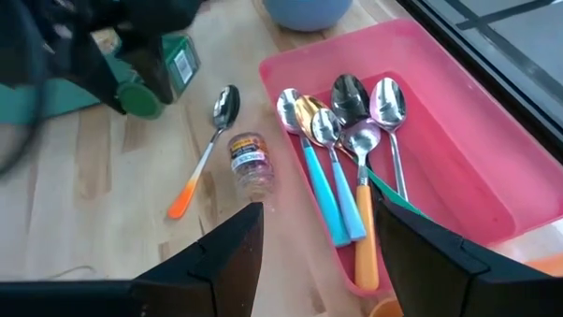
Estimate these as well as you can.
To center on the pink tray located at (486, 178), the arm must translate right.
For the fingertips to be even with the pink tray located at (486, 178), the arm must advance 7.2 inches.
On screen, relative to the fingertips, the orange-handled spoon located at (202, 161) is higher.
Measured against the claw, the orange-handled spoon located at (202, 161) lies left.
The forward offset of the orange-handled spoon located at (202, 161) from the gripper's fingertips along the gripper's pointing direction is 8.9 inches.
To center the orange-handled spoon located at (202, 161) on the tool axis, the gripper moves 4.6 inches to the left and 2.3 inches down.
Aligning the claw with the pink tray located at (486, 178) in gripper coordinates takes 7.0 inches to the right and 2.4 inches down.
